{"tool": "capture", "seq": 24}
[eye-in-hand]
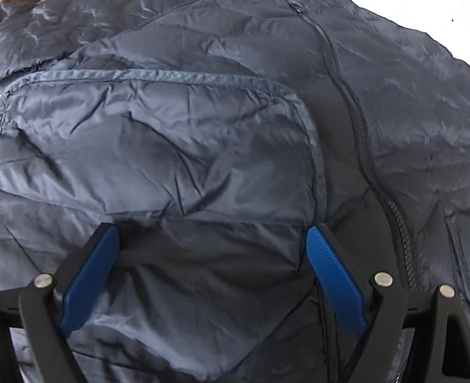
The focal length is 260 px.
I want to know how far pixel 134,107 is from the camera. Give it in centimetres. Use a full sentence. Measured from the camera, pixel 134,107 is 13.4 cm away.
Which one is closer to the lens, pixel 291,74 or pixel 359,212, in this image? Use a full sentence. Between pixel 291,74 and pixel 359,212, the one more in the foreground is pixel 359,212.
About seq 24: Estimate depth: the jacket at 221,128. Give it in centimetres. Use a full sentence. In camera coordinates, the jacket at 221,128 has a depth of 13.5 cm.
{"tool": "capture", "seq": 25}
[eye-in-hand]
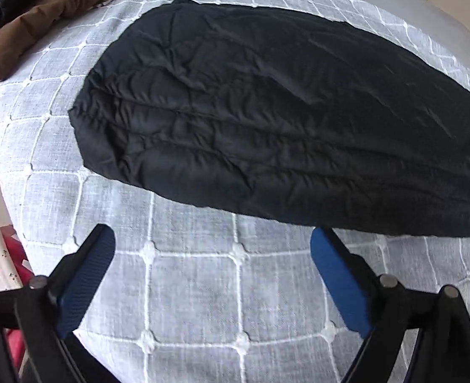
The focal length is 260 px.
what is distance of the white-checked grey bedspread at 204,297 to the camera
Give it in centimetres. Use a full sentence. The camera sees the white-checked grey bedspread at 204,297 at a depth of 19.1 cm.
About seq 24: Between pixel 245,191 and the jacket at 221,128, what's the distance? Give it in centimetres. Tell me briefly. Straight-line distance, pixel 245,191 to the jacket at 221,128: 3.7 cm.
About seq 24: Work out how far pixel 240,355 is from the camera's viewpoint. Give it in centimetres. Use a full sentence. The camera sees pixel 240,355 at a depth of 9.6 cm.
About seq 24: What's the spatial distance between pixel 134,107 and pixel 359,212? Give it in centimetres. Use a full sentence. Pixel 134,107 and pixel 359,212 are 14.1 cm apart.
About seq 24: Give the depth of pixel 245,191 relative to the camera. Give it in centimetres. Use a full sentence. Pixel 245,191 appears at a camera distance of 12.3 cm.
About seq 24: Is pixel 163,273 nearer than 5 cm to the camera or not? no
